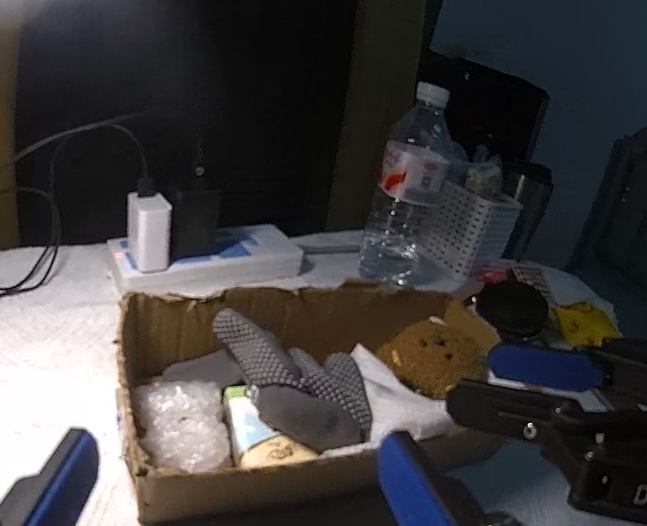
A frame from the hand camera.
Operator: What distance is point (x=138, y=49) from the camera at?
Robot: 64.2 centimeters from the camera.
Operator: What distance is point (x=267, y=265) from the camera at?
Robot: 41.9 centimeters from the camera.
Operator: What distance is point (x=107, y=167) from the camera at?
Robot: 69.6 centimeters from the camera.
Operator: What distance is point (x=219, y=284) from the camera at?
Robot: 38.9 centimeters from the camera.
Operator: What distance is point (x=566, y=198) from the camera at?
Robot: 189.6 centimeters from the camera.
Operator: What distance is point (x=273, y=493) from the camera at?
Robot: 18.7 centimeters from the camera.
